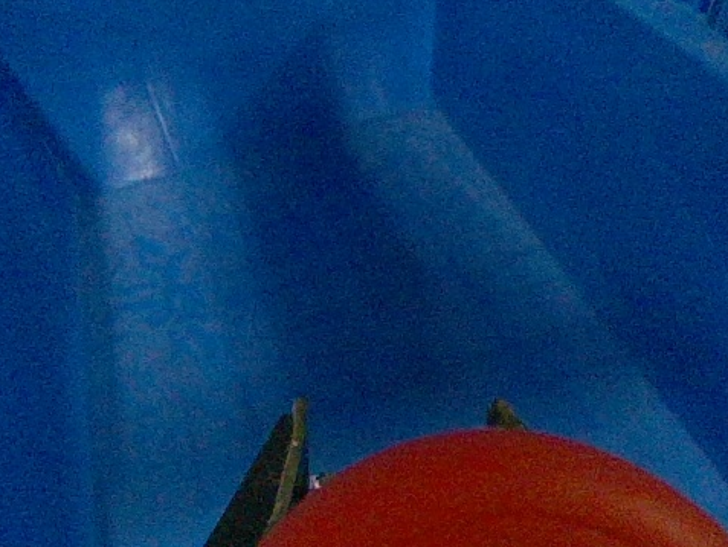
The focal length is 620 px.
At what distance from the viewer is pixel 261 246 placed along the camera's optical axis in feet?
1.431

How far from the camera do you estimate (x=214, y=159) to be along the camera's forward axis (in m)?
0.497

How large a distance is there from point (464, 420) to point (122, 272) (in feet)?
0.846

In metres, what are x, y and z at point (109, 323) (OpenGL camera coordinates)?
(-0.169, -0.033, -0.398)

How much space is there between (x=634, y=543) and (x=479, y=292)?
1.083 ft

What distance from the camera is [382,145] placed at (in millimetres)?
496

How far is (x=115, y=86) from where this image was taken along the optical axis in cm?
43.3

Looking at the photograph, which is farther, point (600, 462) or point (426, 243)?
point (426, 243)

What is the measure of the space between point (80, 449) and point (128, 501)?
0.040 metres

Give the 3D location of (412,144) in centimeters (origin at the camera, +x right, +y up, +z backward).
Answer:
(3.8, 10.2, -49.4)

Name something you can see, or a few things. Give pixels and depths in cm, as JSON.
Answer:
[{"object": "red button", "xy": [510, 546], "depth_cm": 5.8}, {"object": "blue bin", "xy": [220, 228], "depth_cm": 45.1}]

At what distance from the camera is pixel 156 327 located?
39.4 centimetres

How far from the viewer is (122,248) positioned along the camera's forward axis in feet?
1.458

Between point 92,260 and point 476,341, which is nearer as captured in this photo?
point 476,341

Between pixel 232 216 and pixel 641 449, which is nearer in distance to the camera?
pixel 641 449

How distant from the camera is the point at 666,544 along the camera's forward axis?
2.43 inches

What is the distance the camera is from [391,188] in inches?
18.26

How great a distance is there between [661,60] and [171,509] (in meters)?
0.316
